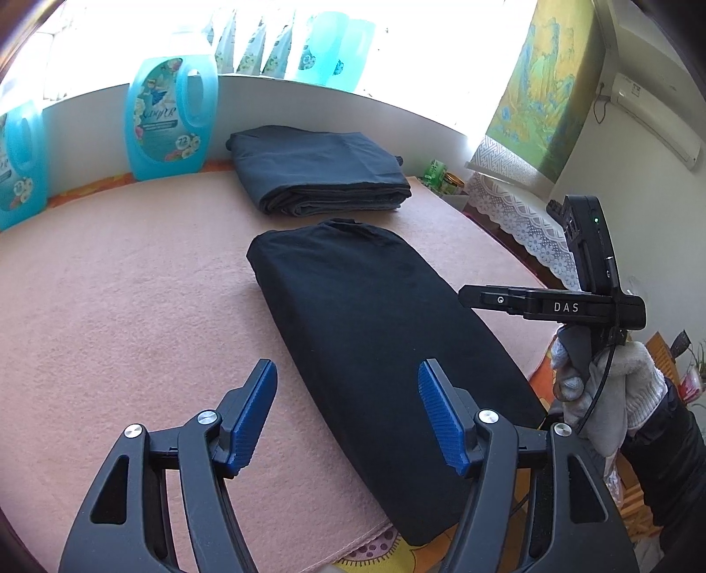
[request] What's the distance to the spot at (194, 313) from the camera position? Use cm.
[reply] Roughly 19.7 cm
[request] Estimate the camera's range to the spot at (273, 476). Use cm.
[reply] Roughly 13.1 cm
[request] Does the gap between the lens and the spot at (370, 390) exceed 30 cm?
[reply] No
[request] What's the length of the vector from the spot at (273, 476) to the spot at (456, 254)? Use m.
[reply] Roughly 0.396 m
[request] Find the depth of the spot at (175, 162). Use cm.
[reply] Roughly 32.2 cm
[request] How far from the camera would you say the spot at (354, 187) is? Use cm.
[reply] Roughly 34.2 cm
